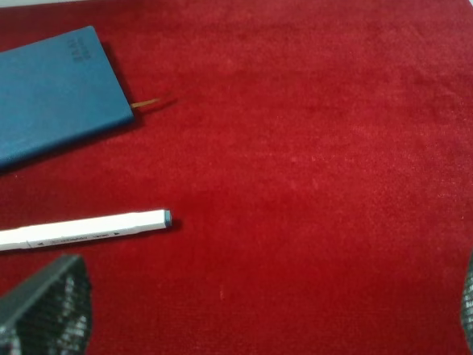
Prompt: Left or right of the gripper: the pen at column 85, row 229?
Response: My answer: left.

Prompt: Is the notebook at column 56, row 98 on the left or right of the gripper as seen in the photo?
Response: left

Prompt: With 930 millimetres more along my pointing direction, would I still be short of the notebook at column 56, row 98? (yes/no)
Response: no

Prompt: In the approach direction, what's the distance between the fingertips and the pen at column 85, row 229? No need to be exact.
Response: That'd be 0.25 metres.

